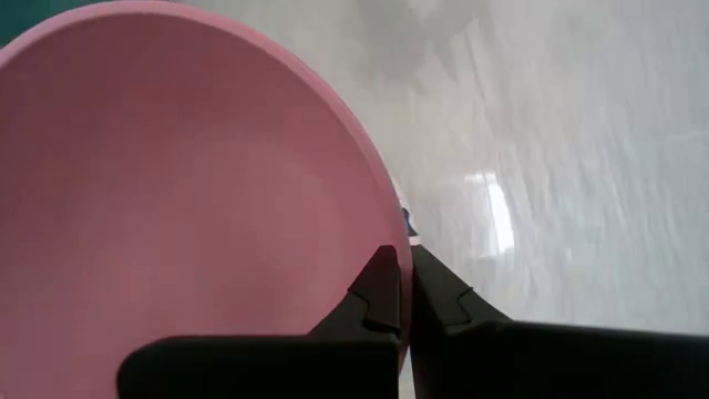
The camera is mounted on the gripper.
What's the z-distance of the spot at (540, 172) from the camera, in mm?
285
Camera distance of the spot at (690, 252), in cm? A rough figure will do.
26
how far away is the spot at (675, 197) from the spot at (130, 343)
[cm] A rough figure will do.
35
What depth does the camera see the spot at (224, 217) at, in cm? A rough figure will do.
13
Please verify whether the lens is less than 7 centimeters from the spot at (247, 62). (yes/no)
no
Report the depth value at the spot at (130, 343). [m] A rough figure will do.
0.13
